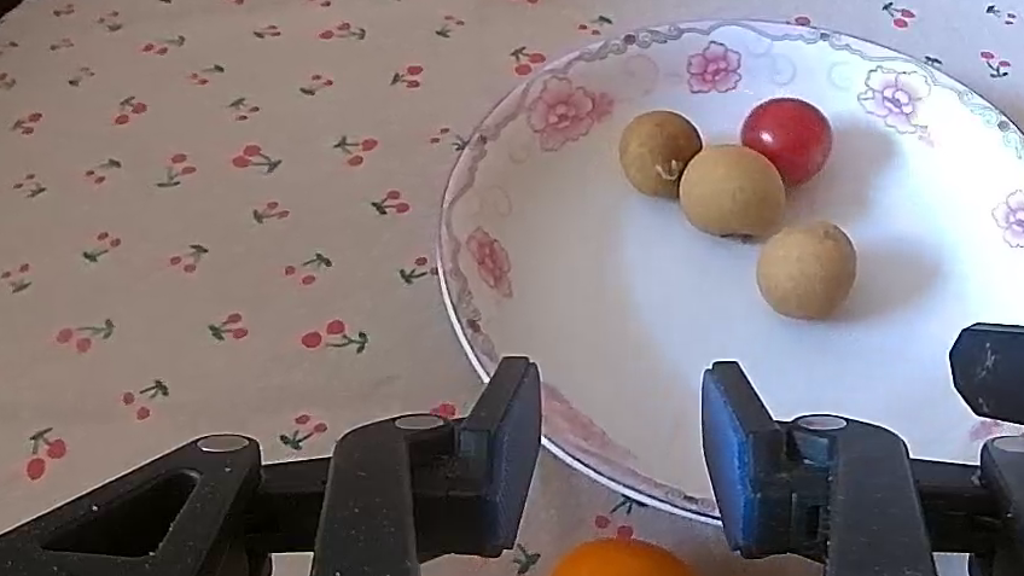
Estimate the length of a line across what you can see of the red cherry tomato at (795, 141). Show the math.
Physical size ≈ 2.8 cm
Endpoints: (757, 105), (822, 166)
Size in pixels = √((822 − 757)² + (166 − 105)²) = 89 px
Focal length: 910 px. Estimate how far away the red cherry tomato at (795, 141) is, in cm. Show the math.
Depth = focal length × physical size ÷ size in pixels = 910 × 2.8 ÷ 89 = 28.6 cm
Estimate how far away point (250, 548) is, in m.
0.083
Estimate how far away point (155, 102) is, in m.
0.314
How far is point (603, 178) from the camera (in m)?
0.280
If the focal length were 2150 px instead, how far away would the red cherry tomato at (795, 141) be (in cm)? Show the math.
Depth = focal length × physical size ÷ size in pixels = 2150 × 2.8 ÷ 89 = 67.6 cm
